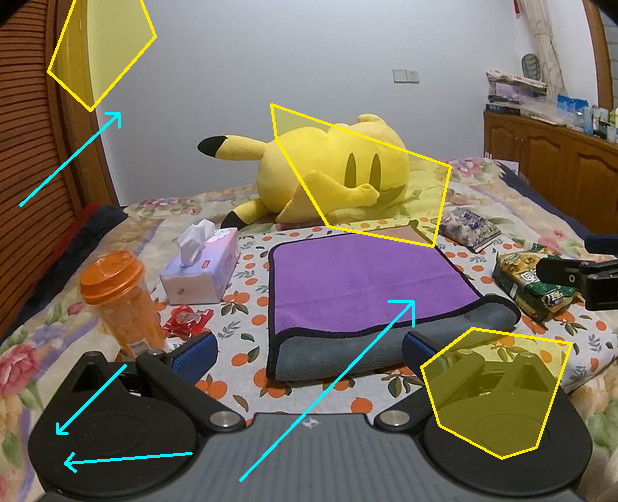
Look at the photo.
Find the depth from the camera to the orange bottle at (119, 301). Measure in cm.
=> 25 centimeters
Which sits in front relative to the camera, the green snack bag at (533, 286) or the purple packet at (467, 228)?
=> the green snack bag
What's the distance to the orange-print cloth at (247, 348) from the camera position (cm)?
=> 33 centimeters
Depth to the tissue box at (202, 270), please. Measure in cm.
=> 39 centimeters
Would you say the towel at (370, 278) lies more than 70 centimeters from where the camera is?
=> no
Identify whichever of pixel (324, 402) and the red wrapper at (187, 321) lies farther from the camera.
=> the red wrapper at (187, 321)
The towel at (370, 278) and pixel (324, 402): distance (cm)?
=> 22 centimeters
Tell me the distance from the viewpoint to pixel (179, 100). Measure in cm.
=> 138 centimeters
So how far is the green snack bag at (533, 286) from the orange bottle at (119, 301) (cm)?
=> 50 centimeters
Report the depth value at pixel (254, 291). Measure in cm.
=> 43 centimeters
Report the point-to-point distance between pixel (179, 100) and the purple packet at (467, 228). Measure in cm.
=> 169 centimeters
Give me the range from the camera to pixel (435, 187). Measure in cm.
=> 82 centimeters
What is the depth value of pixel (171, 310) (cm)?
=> 41 centimeters
